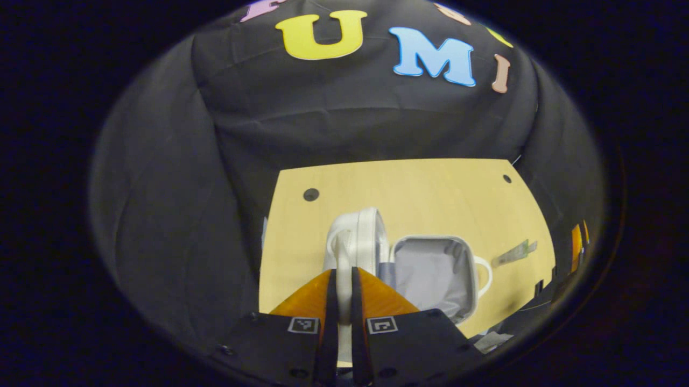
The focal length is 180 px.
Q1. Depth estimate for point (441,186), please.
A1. 0.661 m.

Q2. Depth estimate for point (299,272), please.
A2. 0.459 m.

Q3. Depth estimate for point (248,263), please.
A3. 1.022 m.

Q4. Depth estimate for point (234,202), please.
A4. 1.013 m.

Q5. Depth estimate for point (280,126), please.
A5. 0.812 m.

